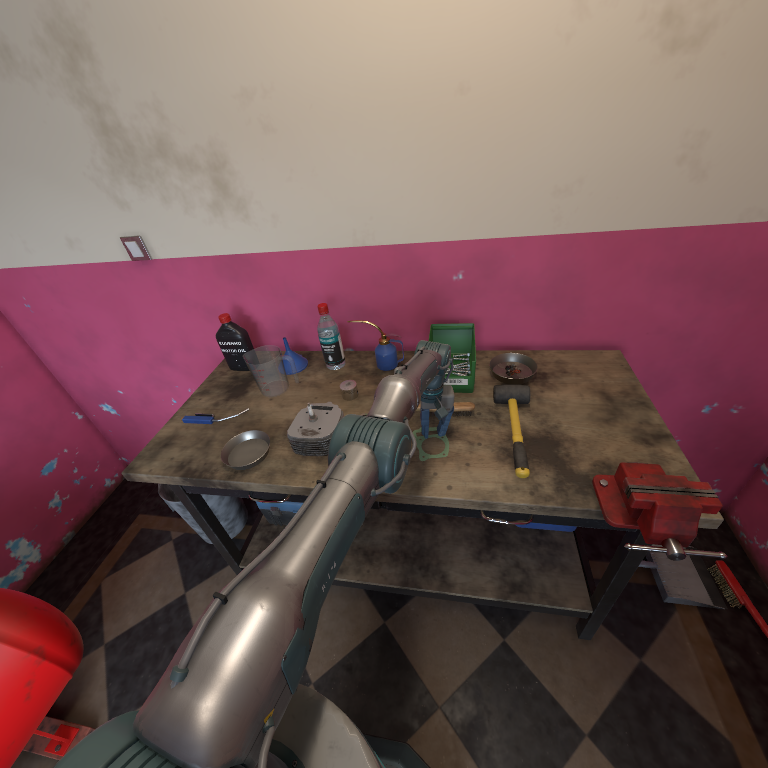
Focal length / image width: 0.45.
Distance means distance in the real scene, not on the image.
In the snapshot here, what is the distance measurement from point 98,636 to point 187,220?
1.753 metres

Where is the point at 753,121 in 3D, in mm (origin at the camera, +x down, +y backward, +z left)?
(-614, -851, -864)

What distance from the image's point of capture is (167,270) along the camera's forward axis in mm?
1364

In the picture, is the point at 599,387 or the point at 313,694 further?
the point at 599,387

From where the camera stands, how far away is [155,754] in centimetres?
25.0

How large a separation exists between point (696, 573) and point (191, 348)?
231.3 centimetres

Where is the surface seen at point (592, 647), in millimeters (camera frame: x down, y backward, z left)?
(968, -1337, -766)

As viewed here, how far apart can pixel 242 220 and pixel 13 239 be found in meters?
0.972

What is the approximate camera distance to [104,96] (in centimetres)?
104.3

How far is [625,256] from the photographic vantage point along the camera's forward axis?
107.4 cm

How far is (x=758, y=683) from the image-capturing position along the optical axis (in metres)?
1.212

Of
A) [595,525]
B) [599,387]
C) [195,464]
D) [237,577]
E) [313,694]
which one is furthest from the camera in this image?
[599,387]

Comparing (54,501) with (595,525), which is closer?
(595,525)

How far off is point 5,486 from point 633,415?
100.06 inches

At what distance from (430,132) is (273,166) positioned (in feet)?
1.532

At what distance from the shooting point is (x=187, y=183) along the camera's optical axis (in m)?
1.155

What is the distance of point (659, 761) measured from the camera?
3.609ft

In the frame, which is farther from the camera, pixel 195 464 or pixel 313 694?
pixel 195 464

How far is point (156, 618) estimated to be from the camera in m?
1.587

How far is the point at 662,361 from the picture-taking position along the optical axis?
49.52 inches

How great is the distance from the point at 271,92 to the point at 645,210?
41.71 inches

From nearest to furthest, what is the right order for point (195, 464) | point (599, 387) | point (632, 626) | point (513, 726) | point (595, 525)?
1. point (595, 525)
2. point (195, 464)
3. point (599, 387)
4. point (513, 726)
5. point (632, 626)

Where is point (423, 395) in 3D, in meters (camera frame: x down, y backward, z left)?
(0.029, -0.906, -0.098)
